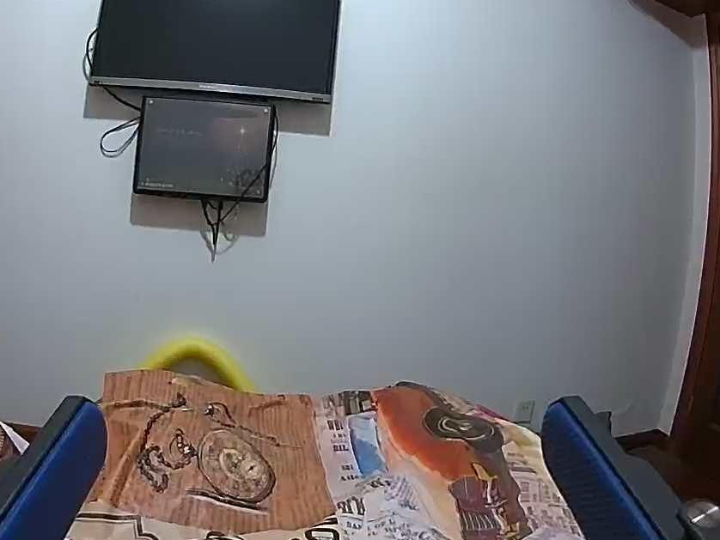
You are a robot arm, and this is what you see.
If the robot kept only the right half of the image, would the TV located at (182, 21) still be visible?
No.
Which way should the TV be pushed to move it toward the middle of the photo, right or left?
Right.
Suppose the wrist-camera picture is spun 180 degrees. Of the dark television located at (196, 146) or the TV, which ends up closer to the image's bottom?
The TV.
